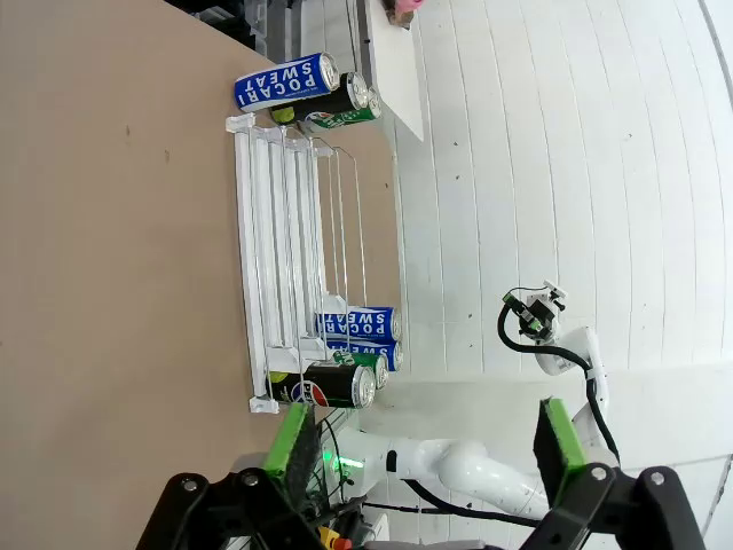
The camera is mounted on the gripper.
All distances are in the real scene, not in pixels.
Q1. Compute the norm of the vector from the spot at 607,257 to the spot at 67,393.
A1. 197 centimeters

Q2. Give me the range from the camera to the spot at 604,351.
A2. 174 centimeters

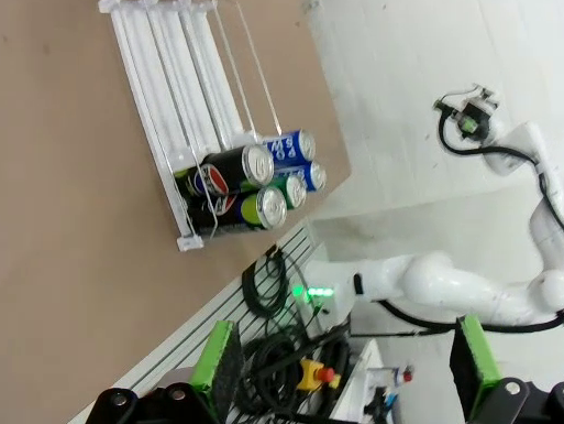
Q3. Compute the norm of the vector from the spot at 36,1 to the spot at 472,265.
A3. 200 centimeters

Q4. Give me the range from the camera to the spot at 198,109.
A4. 61 centimeters

